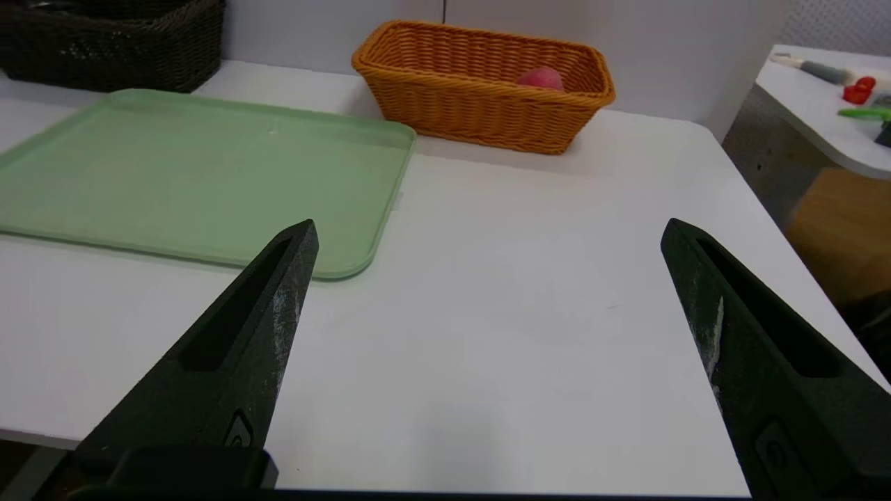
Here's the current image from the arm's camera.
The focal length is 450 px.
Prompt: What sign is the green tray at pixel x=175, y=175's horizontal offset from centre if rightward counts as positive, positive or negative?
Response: Negative

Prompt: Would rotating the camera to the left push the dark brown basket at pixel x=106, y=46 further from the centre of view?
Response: No

